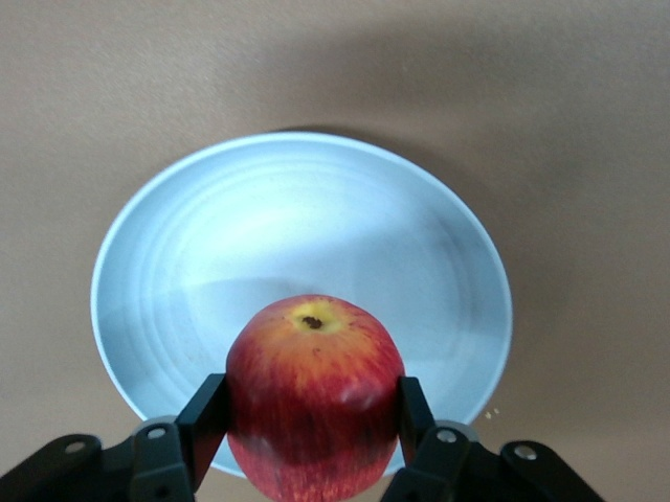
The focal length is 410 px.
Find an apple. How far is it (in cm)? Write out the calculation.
Position in the image: (315, 392)
Edges: (231, 398), (396, 398)
Apparent size = 396 − 231 = 165 px
Actual size ≈ 5.7 cm
Depth = focal length × actual size / apparent size = 410 × 5.7 / 165 = 14.2 cm
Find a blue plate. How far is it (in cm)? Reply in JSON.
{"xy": [190, 263], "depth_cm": 20.5}
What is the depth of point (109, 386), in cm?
24.6
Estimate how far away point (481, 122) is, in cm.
17.9
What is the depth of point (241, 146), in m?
0.168
